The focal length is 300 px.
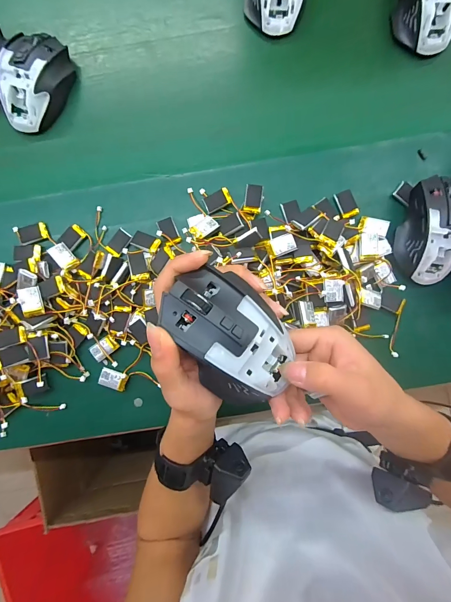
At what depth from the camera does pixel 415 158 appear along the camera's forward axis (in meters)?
0.361

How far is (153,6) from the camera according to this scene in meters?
0.382

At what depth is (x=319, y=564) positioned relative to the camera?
0.264m

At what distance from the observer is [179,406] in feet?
0.684

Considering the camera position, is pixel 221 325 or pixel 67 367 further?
pixel 67 367

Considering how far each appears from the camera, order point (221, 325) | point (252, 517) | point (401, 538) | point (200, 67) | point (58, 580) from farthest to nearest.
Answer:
point (58, 580) → point (200, 67) → point (252, 517) → point (401, 538) → point (221, 325)

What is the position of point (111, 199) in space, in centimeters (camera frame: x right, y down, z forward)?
(-13.9, -12.4, 36.8)

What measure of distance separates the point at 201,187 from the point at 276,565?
394 millimetres

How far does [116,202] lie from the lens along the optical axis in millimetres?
367

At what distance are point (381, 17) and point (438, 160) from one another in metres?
0.229

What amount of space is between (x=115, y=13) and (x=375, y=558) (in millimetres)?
661

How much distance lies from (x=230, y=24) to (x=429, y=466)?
1.787 feet

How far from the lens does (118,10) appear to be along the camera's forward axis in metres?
0.387

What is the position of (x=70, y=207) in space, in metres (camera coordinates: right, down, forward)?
(-0.195, -0.117, 0.378)

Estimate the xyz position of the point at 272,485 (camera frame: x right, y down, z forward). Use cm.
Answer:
(5.8, 22.6, 36.8)

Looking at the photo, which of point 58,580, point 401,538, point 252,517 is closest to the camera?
point 401,538

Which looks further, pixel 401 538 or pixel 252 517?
pixel 252 517

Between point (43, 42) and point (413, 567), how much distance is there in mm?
646

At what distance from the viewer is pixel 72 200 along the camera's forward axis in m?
0.379

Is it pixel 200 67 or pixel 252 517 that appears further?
pixel 200 67

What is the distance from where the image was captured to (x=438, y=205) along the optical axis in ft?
1.043

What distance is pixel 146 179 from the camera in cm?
36.8

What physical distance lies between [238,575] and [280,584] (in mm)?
36
